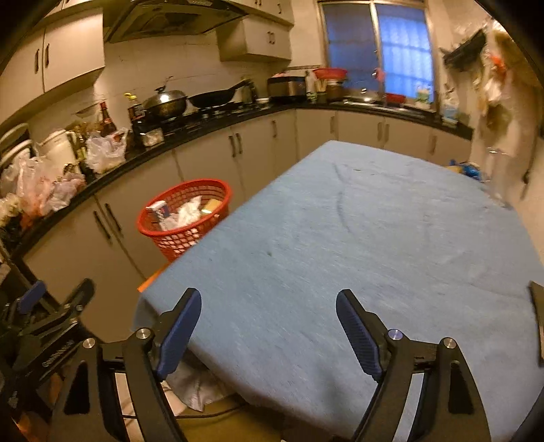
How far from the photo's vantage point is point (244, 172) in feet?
4.094

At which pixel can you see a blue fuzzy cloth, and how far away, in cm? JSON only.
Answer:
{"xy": [357, 238], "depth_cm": 27.1}

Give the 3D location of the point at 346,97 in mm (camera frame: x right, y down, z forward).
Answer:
(762, -1337, 1607)

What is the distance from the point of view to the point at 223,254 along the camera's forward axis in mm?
270

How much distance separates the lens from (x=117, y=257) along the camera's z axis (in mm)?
693

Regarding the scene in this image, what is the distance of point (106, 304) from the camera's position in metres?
0.677

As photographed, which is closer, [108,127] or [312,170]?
[312,170]

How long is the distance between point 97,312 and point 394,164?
1.234 m

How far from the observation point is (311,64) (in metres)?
1.562

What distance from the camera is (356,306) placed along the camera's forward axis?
0.090 meters

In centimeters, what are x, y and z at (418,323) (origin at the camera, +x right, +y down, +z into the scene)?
(15.5, 9.2, 16.0)

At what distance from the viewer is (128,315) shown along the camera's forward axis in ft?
2.572

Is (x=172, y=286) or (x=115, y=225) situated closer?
(x=172, y=286)

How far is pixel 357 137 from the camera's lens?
1.354 metres

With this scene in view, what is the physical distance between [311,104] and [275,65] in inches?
36.64

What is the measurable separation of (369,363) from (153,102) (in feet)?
4.061

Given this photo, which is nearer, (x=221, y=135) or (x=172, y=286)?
(x=172, y=286)

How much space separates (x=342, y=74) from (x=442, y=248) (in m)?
1.893
